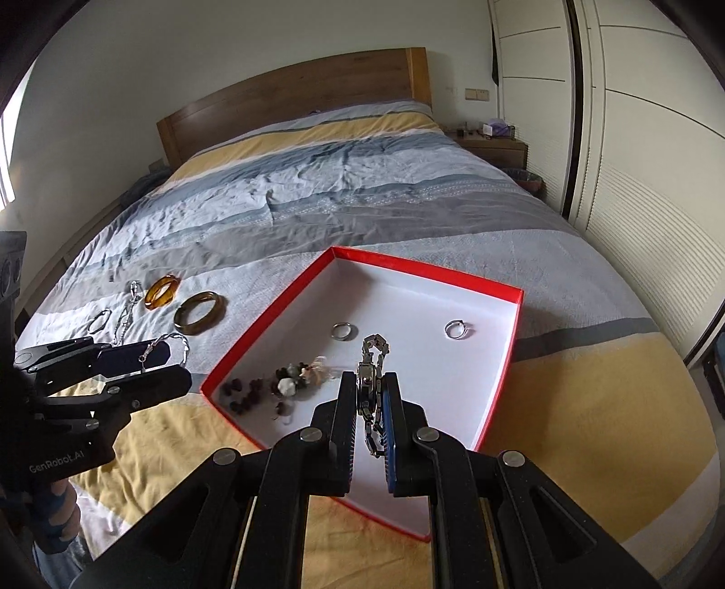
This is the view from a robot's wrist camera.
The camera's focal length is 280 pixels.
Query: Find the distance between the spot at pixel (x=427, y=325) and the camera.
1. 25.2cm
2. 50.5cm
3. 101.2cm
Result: 1
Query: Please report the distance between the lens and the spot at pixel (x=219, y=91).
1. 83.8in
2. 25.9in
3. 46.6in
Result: 3
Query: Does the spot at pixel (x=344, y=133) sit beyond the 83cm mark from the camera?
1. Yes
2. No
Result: 1
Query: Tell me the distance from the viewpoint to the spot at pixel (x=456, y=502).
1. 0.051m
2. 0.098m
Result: 1
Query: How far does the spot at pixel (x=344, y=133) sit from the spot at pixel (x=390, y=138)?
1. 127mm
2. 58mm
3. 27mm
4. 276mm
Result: 4
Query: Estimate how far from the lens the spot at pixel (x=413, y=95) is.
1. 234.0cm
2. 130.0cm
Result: 2
